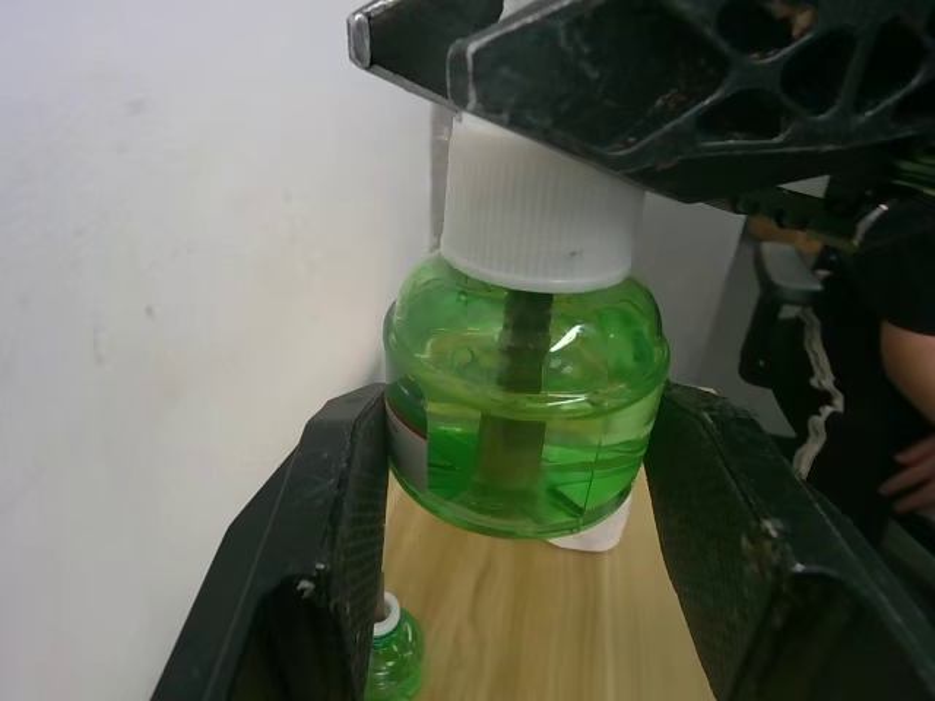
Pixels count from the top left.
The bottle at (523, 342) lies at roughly 7.0cm from the camera.
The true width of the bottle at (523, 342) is 3.8cm.
